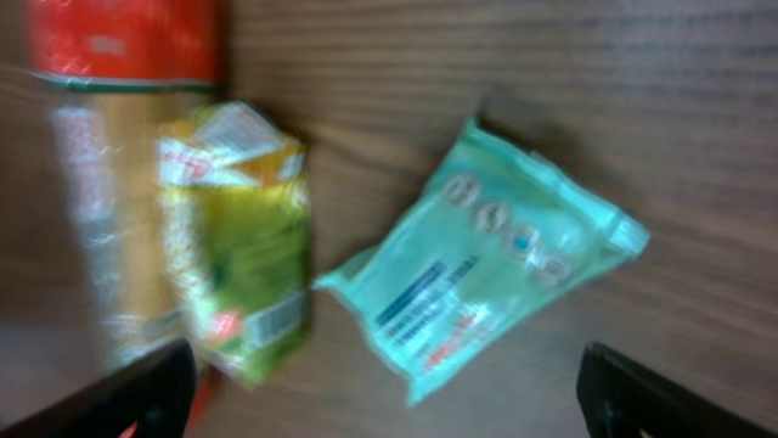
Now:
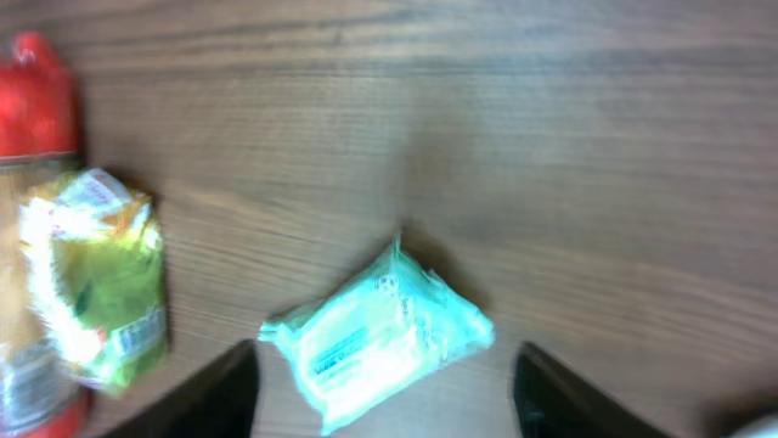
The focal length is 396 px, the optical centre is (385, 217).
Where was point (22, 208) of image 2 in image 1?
[157, 145]
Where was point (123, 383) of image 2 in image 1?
[258, 378]
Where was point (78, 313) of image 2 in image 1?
[214, 290]
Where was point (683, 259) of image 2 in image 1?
out of view
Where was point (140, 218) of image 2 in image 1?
[287, 170]
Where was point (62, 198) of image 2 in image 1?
[199, 136]
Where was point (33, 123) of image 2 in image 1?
[173, 39]
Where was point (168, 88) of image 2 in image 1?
out of view
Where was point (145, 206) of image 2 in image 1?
[294, 156]
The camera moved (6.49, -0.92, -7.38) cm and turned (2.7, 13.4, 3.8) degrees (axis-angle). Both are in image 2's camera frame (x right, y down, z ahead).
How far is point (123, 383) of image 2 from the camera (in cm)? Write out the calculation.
In image 1: (258, 378)
Lens distortion: small
With the camera's turn undone = (258, 378) rotated by (-2.7, -13.4, -3.8) degrees = (155, 432)
Disparity in y = 432 - 383 = 49 px
Pixels from centre = 432 - 217 = 215 px
Depth = (focal length * move down - pixels from centre * move ahead) / disparity = (396 * (-0.92) - 215 * (-7.38)) / 49 = (-364.32 - (-1586.7)) / 49 = 1222.38 / 49 = 24.9 cm
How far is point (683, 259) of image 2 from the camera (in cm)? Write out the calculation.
In image 1: out of view, so can't triangulate
Depth by eye ~ 22.1 cm
